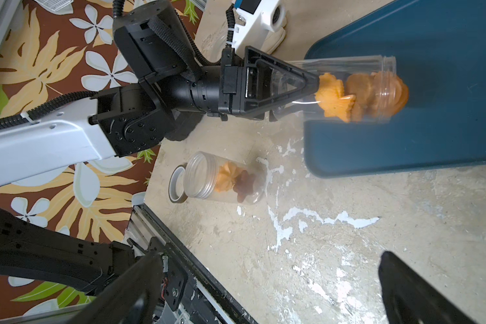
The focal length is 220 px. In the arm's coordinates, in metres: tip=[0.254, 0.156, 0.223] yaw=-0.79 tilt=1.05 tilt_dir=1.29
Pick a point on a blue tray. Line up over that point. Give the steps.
Blue tray: pixel (463, 81)
Going straight down, the gripper lands at: (392, 251)
Offset right in the image ~ 0.103 m
Offset up in the image ~ 0.160 m
Image right, in the arm's axes = (cos(yaw), sin(yaw)) = (cos(-0.79), sin(-0.79)) = (0.704, -0.710)
Image up, in the arm's axes = (-sin(yaw), cos(yaw)) = (0.710, 0.704)
Move = offset right * image right + offset up * image up = 0.103 * (0.704, -0.710) + 0.160 * (0.710, 0.704) = (0.186, 0.040) m
Target = tip + move = (0.254, 0.156) + (0.186, 0.040) = (0.440, 0.196) m
Length of the move = sqrt(0.186**2 + 0.040**2) = 0.190 m
Lined up already (within 0.02 m)? 0.190 >= 0.02, so no
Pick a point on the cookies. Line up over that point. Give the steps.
Cookies: pixel (362, 94)
Going straight down, the gripper lands at: (392, 251)
Offset right in the image ~ 0.023 m (measured in the arm's xy plane; from this camera angle, the point appears left of the landing spot)
Offset up in the image ~ 0.128 m
Image right, in the arm's axes = (cos(yaw), sin(yaw)) = (cos(-0.79), sin(-0.79)) = (0.704, -0.710)
Image up, in the arm's axes = (-sin(yaw), cos(yaw)) = (0.710, 0.704)
Move = offset right * image right + offset up * image up = 0.023 * (0.704, -0.710) + 0.128 * (0.710, 0.704) = (0.107, 0.074) m
Target = tip + move = (0.254, 0.156) + (0.107, 0.074) = (0.361, 0.230) m
Length of the move = sqrt(0.107**2 + 0.074**2) = 0.130 m
Lined up already (within 0.02 m)? 0.130 >= 0.02, so no
